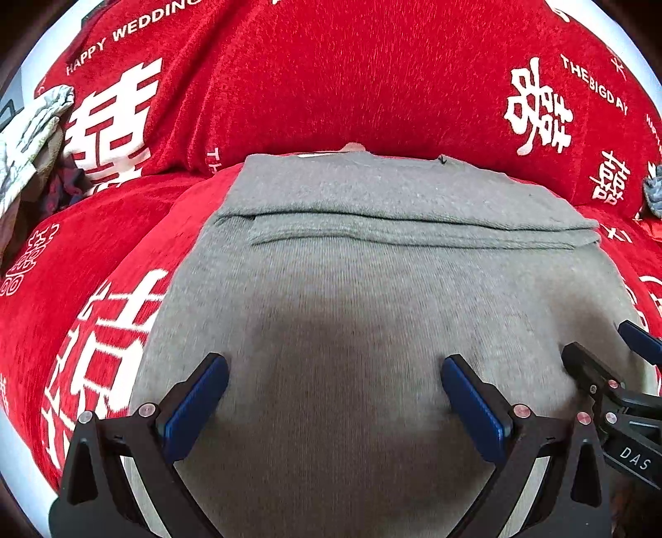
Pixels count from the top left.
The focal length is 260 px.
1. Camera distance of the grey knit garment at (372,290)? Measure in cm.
Approximately 14.0 cm.
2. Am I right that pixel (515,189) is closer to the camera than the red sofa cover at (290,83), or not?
Yes.
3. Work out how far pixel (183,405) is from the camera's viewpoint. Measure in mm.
Approximately 68 mm.
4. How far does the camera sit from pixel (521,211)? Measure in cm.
Approximately 18.4 cm.
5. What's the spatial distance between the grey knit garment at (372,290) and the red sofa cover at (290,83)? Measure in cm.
Approximately 33.6 cm.
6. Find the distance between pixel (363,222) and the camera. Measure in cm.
Approximately 17.0 cm.
